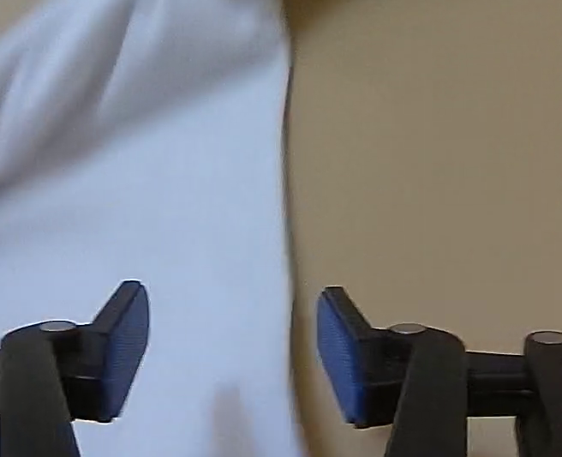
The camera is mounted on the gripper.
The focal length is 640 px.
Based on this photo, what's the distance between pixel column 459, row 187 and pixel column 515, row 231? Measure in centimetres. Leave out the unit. 3.5
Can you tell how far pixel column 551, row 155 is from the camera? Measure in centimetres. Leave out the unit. 27.1
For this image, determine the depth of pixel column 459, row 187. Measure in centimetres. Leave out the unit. 28.1
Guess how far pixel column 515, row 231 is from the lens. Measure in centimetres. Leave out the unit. 26.0
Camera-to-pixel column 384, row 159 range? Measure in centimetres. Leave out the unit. 30.3
